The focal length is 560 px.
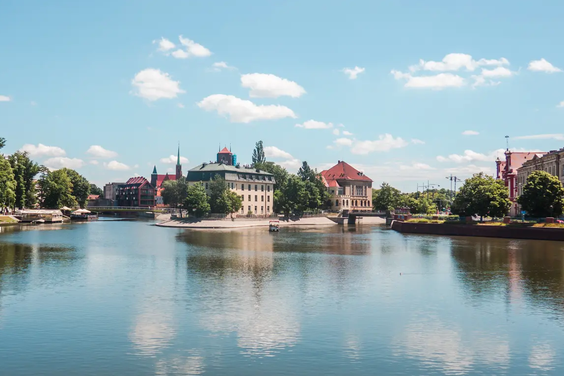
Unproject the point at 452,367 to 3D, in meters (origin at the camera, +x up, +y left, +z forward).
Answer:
(-7.50, -7.08, 23.86)

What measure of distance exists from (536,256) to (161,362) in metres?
58.0

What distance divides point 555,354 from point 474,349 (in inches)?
140

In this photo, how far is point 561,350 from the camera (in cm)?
2713

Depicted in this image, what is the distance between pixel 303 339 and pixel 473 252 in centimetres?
5476

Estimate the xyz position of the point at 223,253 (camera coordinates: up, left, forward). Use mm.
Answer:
(-8612, 7828, 73732)

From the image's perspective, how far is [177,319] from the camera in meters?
31.3

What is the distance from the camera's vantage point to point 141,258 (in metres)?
63.8

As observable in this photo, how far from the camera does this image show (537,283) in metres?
47.9

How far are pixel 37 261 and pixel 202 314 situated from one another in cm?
3232

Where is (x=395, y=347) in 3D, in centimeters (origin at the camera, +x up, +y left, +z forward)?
(-752, -534, 2683)

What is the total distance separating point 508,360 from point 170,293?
75.8 ft

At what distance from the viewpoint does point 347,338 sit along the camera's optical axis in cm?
2816

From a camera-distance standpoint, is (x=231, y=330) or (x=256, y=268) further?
(x=256, y=268)

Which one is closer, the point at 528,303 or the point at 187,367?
the point at 187,367

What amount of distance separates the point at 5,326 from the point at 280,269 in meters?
30.5

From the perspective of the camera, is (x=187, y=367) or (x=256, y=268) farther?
(x=256, y=268)

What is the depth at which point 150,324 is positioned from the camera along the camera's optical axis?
30165mm

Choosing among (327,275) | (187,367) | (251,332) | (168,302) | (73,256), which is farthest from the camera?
(73,256)

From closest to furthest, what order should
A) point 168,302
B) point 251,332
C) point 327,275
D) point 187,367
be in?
point 187,367 → point 251,332 → point 168,302 → point 327,275

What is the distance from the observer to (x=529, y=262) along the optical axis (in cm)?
6324

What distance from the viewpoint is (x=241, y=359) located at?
24240 millimetres

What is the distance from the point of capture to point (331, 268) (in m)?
57.1
